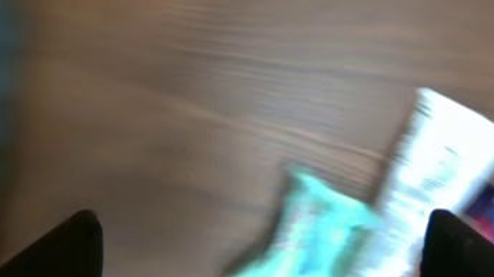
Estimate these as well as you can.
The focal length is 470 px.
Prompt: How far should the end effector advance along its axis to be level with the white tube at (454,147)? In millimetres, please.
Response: I'd say 256 mm.

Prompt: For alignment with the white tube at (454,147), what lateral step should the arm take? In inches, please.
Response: 6.7 in to the right, approximately.

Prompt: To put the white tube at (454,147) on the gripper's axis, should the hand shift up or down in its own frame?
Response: Shift down.

